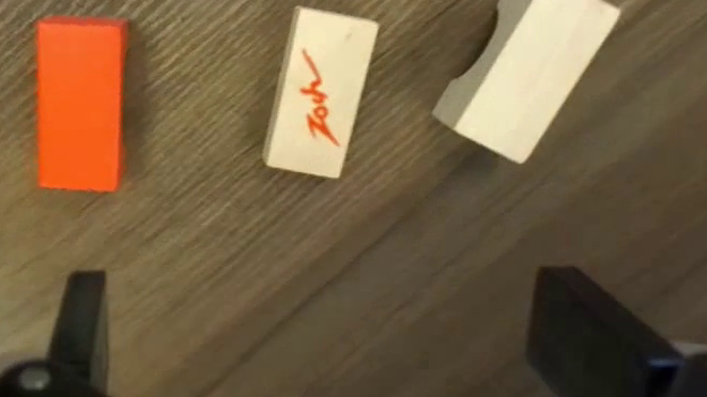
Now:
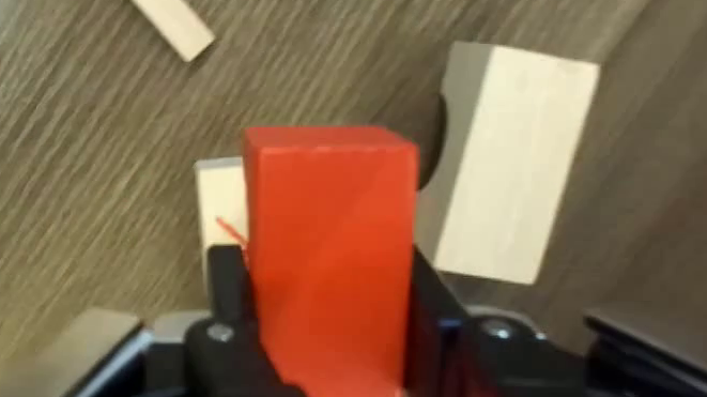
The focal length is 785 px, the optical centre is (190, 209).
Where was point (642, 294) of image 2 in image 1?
[593, 212]
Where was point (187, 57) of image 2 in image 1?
out of view
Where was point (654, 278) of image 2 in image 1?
[605, 202]
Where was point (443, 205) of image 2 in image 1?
[472, 86]
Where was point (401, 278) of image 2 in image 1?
moved
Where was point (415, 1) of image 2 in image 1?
out of view
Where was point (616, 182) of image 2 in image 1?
[602, 118]
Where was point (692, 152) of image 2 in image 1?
[665, 112]
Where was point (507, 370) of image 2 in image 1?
on the gripper
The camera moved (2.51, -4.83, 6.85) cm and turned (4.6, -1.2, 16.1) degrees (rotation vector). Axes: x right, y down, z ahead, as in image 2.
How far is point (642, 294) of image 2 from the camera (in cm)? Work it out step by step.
Same point in image 1: (593, 212)
Lens distortion: small
Without the rotation = (593, 212) rotated by (-4.6, 1.2, -16.1) degrees = (607, 159)
Disparity in y = 159 - 294 = -135 px
Pixels from centre = 159 - 209 = -50 px
Depth = (focal length · move down - pixels from centre · move ahead) / disparity = (785 · (-4.83) - (-50) · 6.85) / (-135) = (-3791.55 - (-342.5)) / (-135) = -3449.05 / (-135) = 25.5 cm
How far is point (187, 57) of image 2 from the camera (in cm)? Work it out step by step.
Same point in image 1: out of view, so can't triangulate
Depth by eye ≈ 21.9 cm
